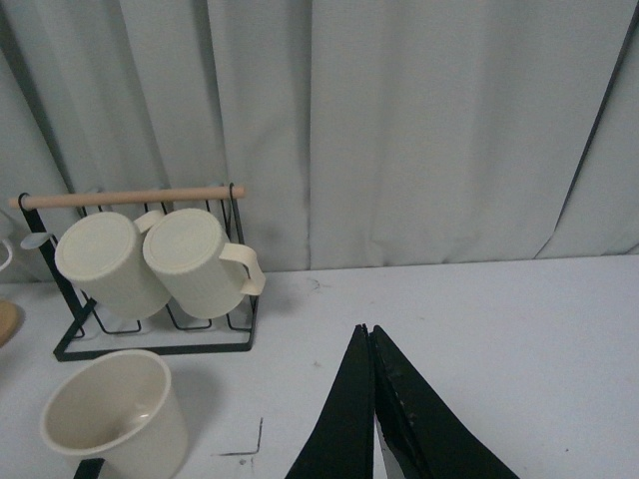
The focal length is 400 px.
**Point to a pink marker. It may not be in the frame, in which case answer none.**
none

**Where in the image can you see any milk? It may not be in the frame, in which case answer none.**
none

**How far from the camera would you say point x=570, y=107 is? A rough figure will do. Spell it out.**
Forty-three centimetres

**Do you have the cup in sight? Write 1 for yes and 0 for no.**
1

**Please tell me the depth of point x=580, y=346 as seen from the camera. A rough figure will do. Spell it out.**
Forty-five centimetres

